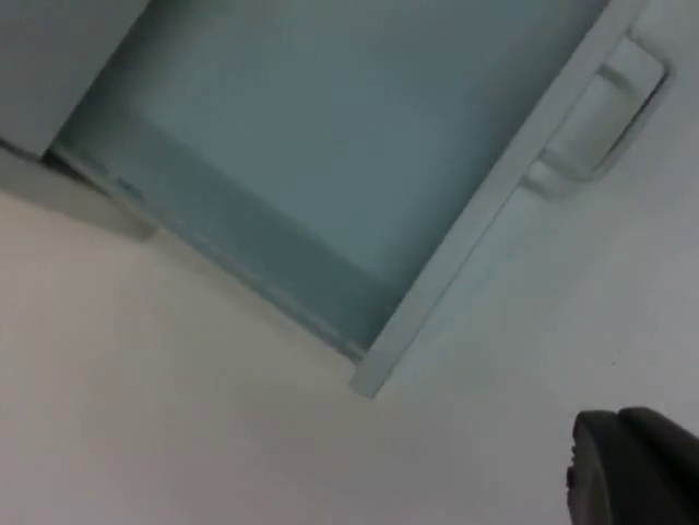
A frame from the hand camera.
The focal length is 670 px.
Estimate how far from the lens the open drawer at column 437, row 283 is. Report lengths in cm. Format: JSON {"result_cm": 26.5}
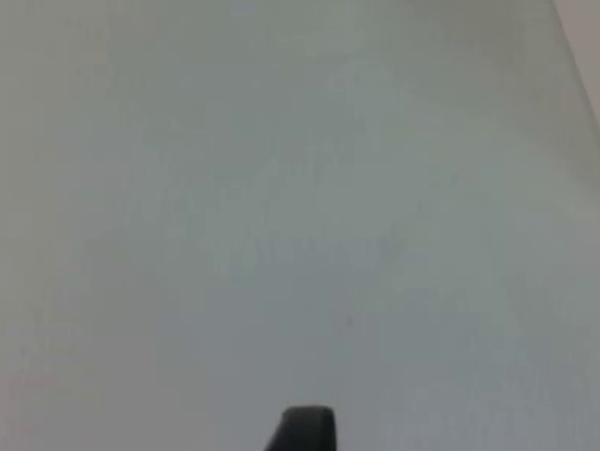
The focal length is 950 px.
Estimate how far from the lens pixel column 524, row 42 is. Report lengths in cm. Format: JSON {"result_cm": 58.0}
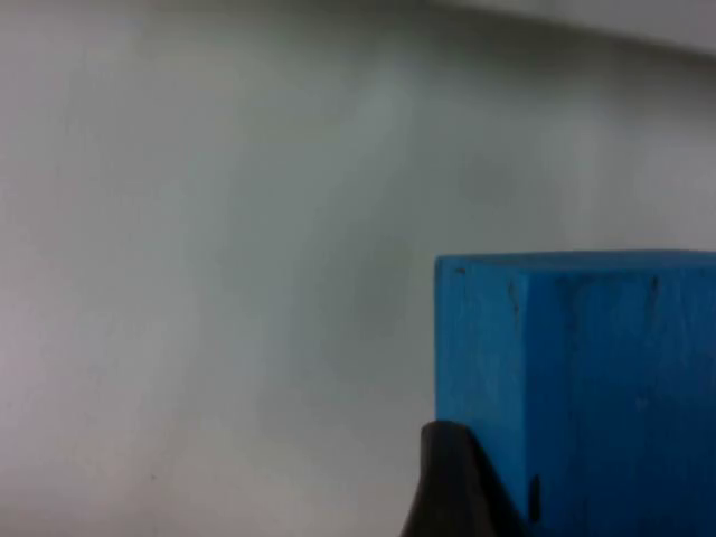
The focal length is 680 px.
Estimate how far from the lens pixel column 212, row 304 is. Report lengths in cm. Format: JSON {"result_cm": 22.1}
